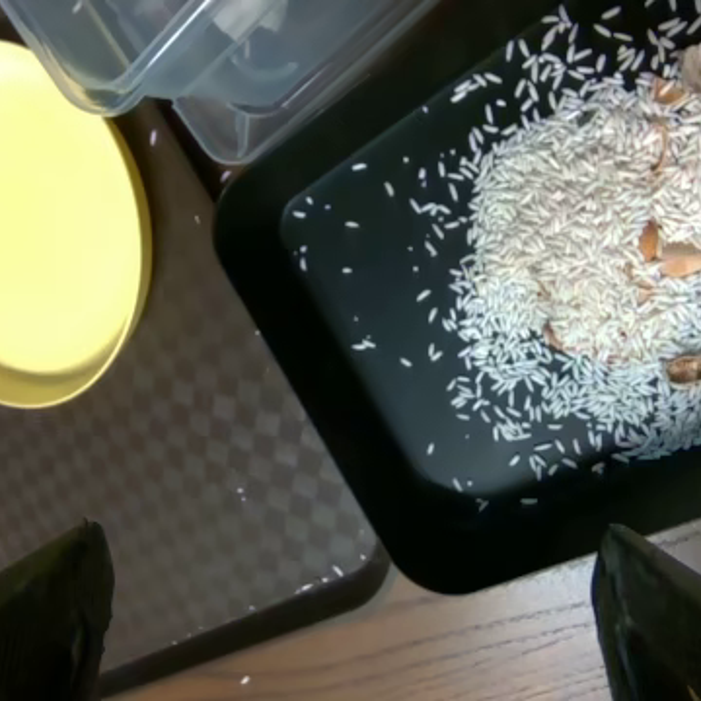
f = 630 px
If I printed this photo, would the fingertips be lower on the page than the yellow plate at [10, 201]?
Yes.
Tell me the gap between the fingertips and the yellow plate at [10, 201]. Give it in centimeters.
32.2 centimeters.
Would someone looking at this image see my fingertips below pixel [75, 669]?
No.
